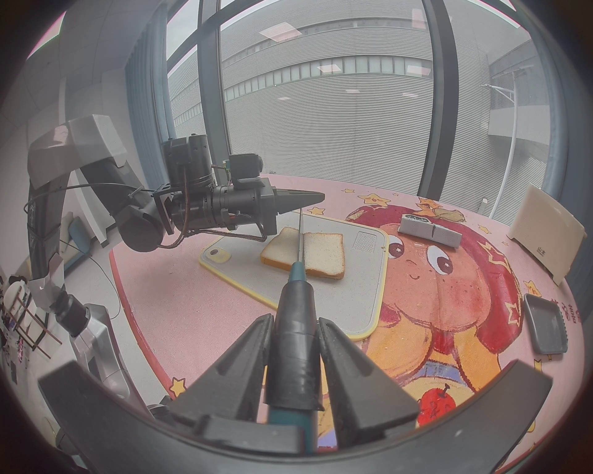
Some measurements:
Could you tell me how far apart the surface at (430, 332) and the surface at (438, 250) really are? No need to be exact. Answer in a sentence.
That's roughly 16 cm.
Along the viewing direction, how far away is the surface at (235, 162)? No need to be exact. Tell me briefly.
17 cm or so.
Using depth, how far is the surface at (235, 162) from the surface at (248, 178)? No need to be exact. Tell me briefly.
~3 cm
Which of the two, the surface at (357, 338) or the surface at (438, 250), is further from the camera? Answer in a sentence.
The more distant is the surface at (438, 250).
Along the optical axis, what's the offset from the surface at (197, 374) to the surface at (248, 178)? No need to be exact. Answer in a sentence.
I'd say 9 cm.
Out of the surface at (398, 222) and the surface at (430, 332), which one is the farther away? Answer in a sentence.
The farther one is the surface at (398, 222).
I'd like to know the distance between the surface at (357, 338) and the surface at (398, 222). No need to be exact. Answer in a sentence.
The distance is about 25 cm.
